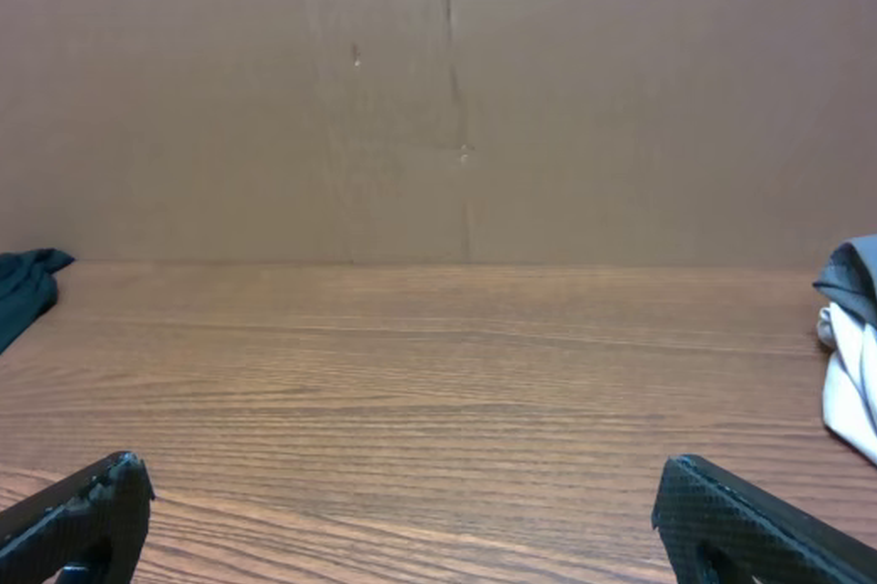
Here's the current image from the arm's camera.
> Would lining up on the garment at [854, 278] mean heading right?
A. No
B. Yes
B. Yes
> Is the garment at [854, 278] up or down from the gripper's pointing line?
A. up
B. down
B. down
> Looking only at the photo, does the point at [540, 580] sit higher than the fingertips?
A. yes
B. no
B. no
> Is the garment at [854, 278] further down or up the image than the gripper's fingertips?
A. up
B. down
A. up
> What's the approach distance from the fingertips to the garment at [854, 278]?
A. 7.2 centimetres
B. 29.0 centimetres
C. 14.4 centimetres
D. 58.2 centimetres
B. 29.0 centimetres
